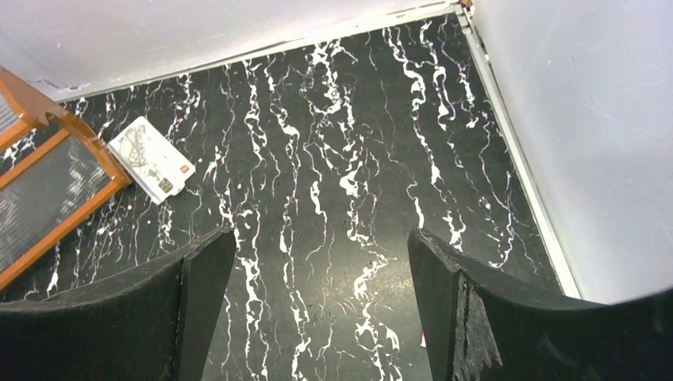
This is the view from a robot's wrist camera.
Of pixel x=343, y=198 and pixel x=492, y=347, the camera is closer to pixel x=492, y=347.
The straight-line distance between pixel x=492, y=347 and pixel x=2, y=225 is 78.8 centimeters.
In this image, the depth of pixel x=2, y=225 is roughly 58.0 centimeters.
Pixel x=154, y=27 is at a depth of 58.3 centimeters.
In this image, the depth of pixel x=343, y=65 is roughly 59.7 centimeters.
